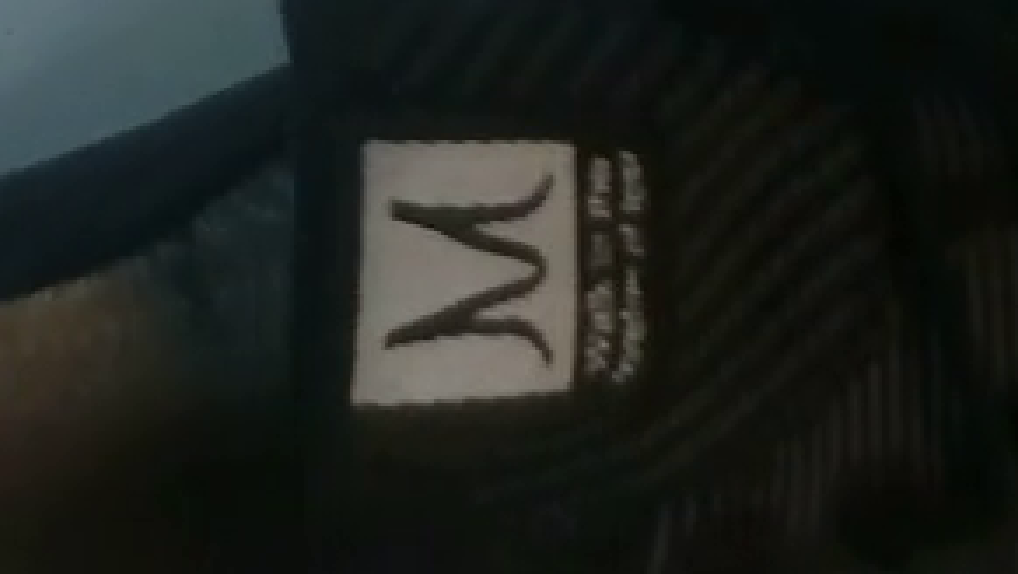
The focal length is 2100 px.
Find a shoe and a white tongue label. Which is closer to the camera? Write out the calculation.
Shoe: at (981, 222), depth ≈ 24.5 cm
White tongue label: at (474, 309), depth ≈ 22.1 cm
Comparison: 22.1 < 24.5
Answer: white tongue label
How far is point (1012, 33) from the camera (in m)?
0.25
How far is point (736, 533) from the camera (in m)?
0.24
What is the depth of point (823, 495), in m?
0.25
